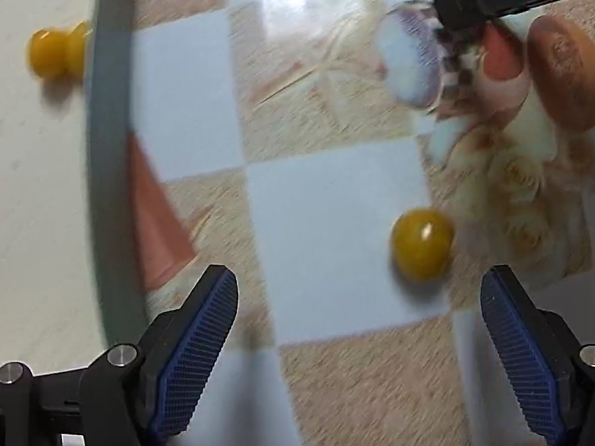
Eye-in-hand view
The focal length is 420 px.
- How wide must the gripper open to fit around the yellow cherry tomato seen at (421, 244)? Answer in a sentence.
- In reality, the yellow cherry tomato seen at (421, 244) is 0.8 in wide.
